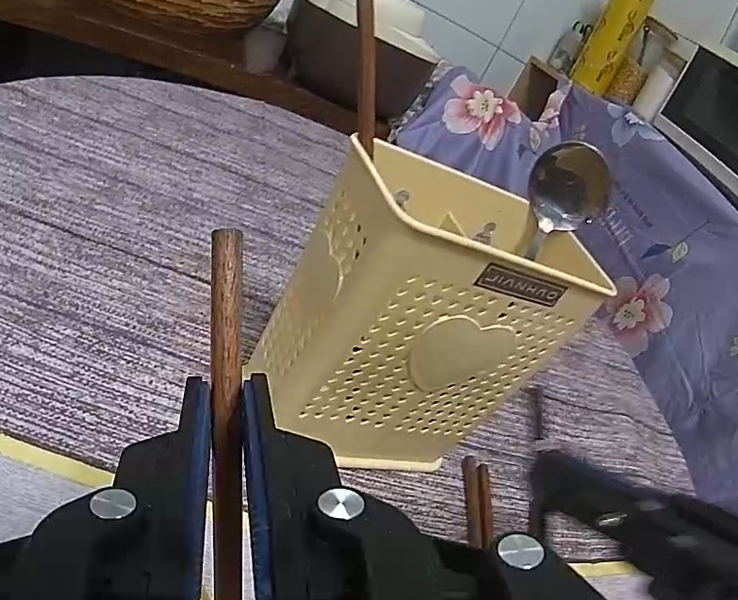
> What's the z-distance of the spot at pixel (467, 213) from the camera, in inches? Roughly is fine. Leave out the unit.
12
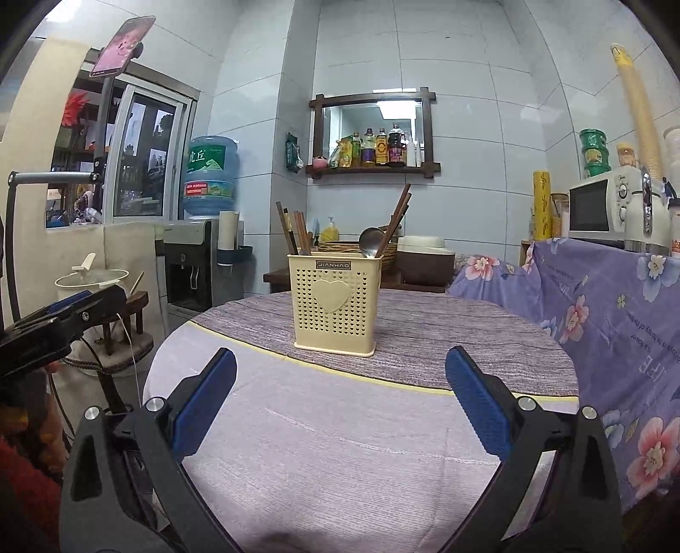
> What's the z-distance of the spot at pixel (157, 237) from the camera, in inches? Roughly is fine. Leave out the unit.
41
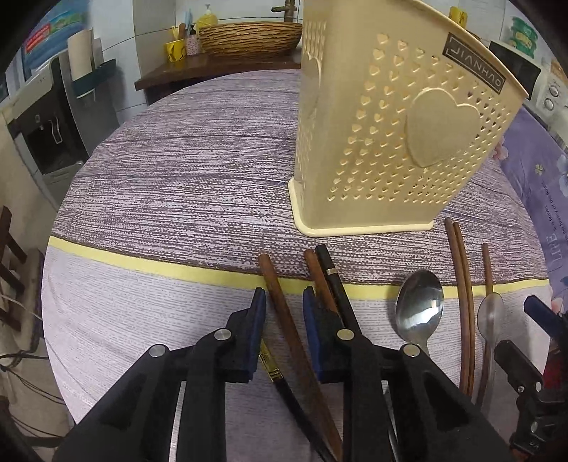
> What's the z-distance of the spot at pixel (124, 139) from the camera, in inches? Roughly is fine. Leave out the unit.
9
